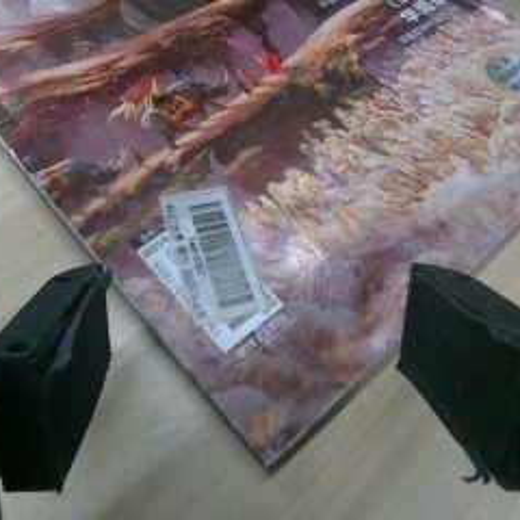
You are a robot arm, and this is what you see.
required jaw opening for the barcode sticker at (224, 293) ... 2 centimeters
